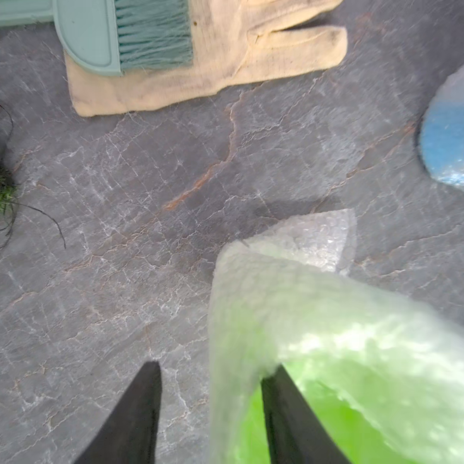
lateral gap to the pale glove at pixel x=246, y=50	right: 35 millimeters
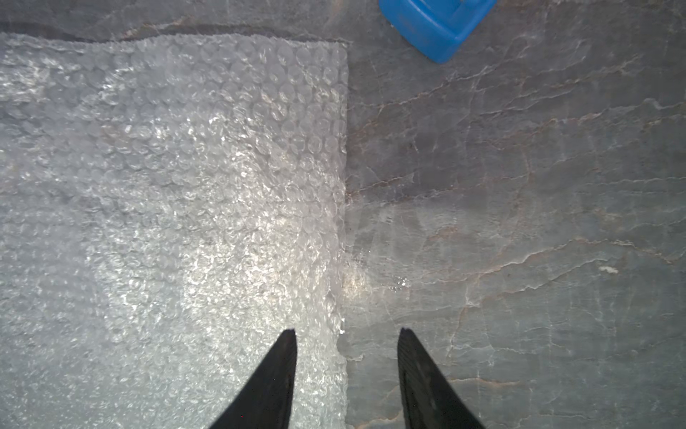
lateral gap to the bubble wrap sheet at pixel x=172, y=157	left: 117 millimeters
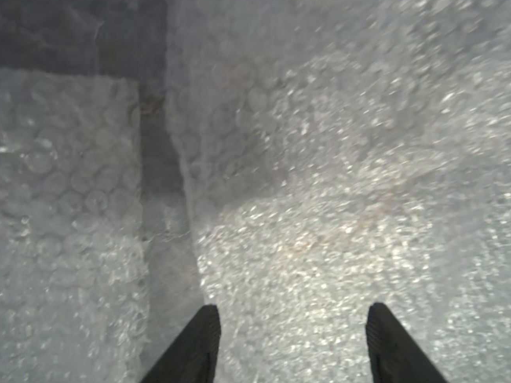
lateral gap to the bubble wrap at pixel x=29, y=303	left: 134 millimeters
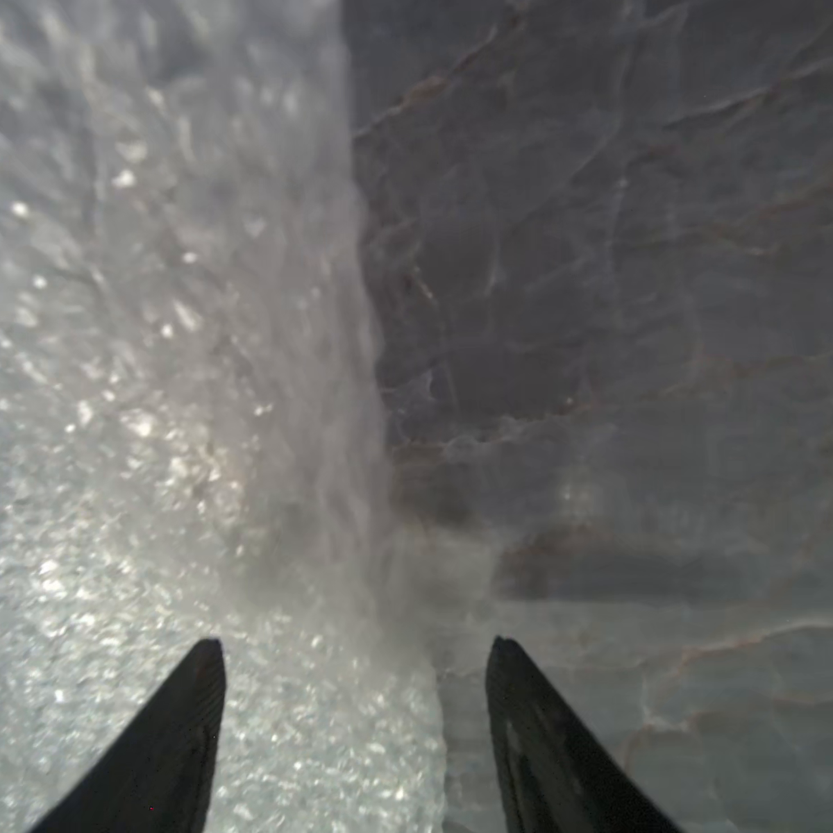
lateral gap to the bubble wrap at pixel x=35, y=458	left: 83 millimeters
